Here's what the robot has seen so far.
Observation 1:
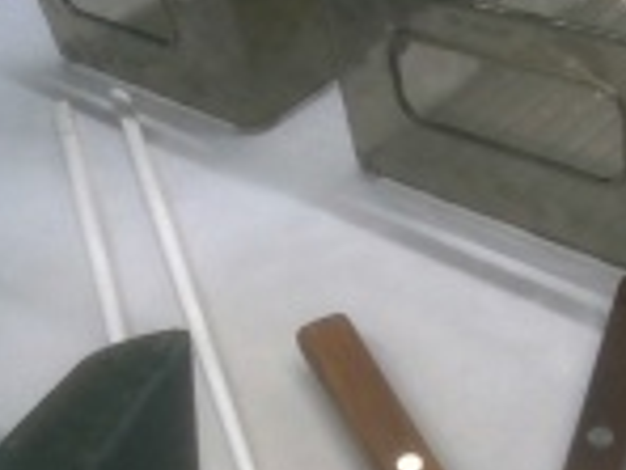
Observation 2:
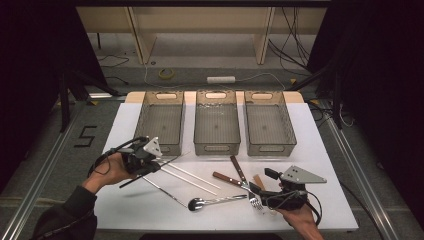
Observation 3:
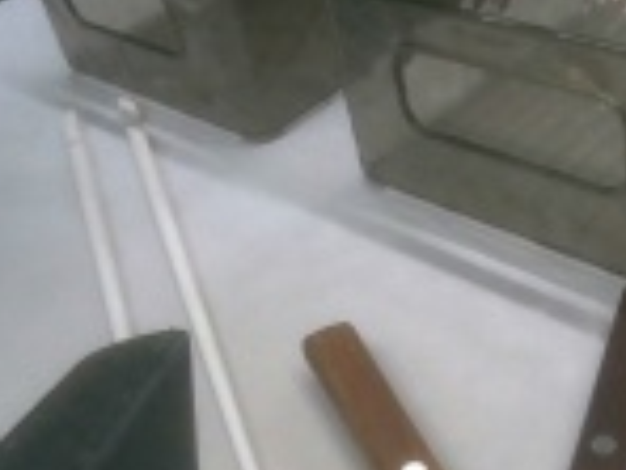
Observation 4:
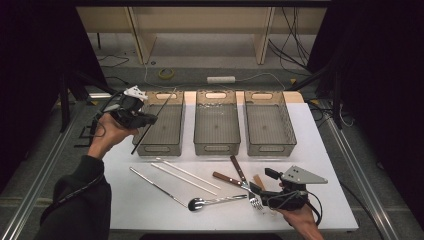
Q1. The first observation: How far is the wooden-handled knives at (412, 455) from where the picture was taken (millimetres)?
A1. about 216 millimeters

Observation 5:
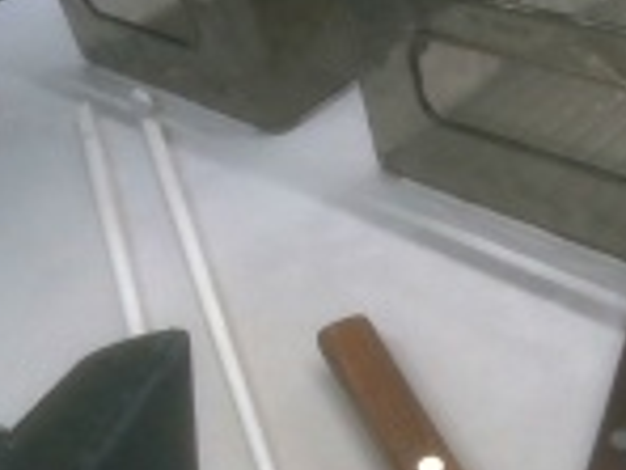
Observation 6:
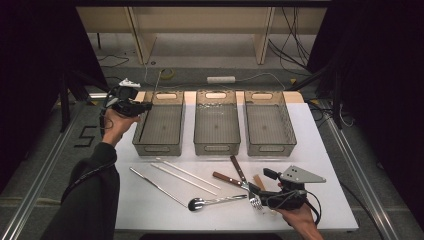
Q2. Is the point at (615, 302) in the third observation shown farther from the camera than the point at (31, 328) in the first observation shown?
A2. no

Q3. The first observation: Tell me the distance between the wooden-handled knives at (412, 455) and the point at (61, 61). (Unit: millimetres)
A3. about 322 millimeters

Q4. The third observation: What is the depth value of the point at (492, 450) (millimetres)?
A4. about 230 millimeters

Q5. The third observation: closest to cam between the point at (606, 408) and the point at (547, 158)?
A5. the point at (606, 408)

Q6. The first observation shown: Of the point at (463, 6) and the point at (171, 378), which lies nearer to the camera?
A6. the point at (171, 378)

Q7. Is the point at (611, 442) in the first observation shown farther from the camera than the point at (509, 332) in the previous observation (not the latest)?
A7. no

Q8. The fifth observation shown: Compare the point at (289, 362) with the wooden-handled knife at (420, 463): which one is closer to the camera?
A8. the wooden-handled knife at (420, 463)

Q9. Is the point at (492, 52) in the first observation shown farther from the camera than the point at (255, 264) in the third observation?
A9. no

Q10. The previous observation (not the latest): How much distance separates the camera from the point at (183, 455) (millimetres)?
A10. about 92 millimeters

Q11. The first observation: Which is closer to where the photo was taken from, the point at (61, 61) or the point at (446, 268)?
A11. the point at (446, 268)

